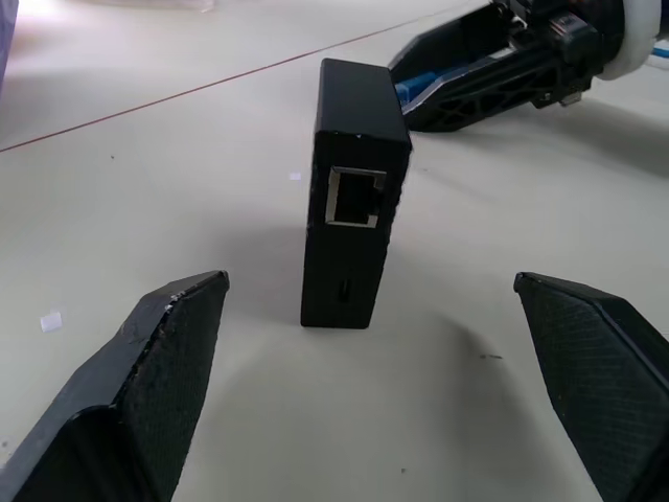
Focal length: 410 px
the small black box width, estimated (centimeters) = 1.9
physical length of the small black box (centimeters) = 7.3
